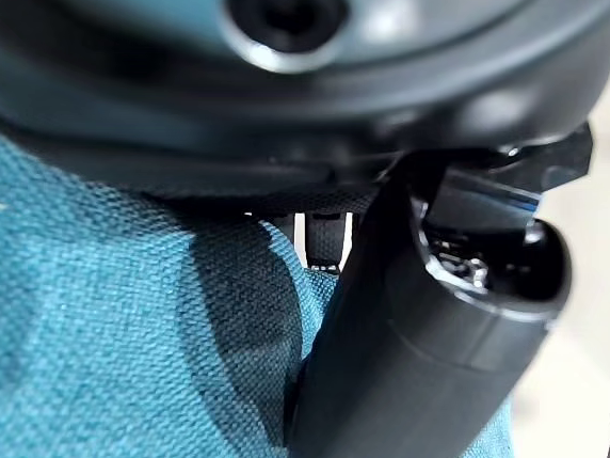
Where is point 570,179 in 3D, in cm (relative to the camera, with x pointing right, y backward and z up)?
(5.4, -6.5, 1.0)

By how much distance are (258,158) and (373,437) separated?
0.217ft

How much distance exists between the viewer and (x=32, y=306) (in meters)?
0.066

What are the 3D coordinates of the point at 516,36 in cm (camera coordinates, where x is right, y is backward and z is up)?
(2.9, -4.4, 2.6)

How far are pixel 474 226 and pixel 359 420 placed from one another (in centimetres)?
5.0

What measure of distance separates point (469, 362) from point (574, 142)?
48mm

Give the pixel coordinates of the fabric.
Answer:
(119, 384)

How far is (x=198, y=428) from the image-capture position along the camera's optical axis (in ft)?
0.229

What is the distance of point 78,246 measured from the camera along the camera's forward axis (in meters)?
0.073

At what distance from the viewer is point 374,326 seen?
0.067 m

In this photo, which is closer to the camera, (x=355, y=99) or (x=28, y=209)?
(x=355, y=99)

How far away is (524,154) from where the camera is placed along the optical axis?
62mm

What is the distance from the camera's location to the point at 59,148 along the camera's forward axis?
0.060m

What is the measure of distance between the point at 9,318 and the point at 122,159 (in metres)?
0.037

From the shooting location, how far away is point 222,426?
0.072 m

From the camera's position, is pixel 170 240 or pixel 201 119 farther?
pixel 170 240

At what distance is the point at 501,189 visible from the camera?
6.2 cm
